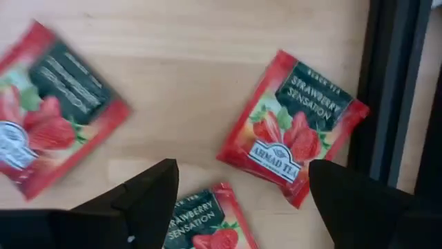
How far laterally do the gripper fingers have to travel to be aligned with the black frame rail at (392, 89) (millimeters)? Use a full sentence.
The arm's lateral step to align the jaws with the black frame rail at (392, 89) is 89 millimeters right.
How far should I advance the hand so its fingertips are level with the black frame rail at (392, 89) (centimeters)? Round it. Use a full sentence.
Projected onto the approach axis, the distance from the fingertips to the black frame rail at (392, 89) comes to 3 centimeters.
